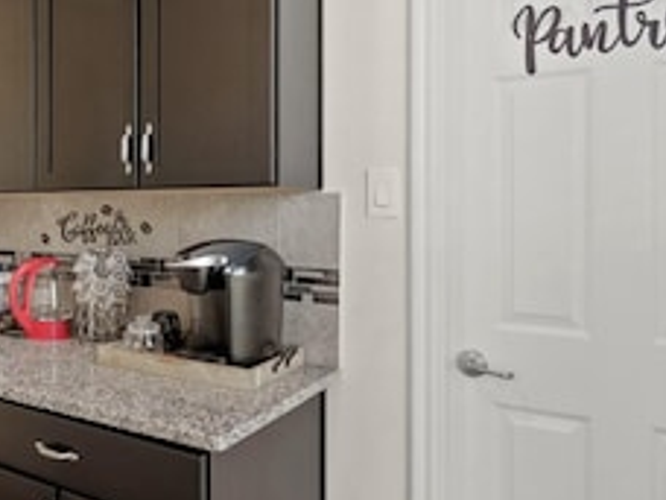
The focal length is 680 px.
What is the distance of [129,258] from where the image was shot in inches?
87.1

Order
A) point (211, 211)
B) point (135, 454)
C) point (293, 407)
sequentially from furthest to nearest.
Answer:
1. point (211, 211)
2. point (293, 407)
3. point (135, 454)

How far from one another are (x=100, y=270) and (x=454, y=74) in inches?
46.4

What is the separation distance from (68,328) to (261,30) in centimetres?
118

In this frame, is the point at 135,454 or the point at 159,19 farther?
the point at 159,19

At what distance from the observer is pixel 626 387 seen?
1805mm

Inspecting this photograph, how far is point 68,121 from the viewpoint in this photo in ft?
6.18

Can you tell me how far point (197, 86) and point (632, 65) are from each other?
0.96 metres

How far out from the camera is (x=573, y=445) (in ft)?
6.08

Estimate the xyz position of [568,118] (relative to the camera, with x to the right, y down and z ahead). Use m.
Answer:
(0.49, -0.31, 1.79)

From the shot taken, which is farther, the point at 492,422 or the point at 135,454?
the point at 492,422

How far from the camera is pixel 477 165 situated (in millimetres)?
1858

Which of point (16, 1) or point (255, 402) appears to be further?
point (16, 1)

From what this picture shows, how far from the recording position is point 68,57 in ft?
6.11

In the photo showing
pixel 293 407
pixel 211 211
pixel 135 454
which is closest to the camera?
pixel 135 454

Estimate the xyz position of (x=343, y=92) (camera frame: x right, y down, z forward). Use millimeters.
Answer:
(-2, -429, 1900)

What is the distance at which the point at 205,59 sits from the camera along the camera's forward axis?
169cm

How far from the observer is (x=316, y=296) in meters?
1.96

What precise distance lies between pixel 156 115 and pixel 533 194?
0.93 m

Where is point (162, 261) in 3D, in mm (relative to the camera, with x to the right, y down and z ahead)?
(-572, 37, 2173)

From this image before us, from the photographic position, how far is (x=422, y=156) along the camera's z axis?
1.83 metres

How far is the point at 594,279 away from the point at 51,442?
1.29 metres

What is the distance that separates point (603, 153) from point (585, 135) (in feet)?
0.17
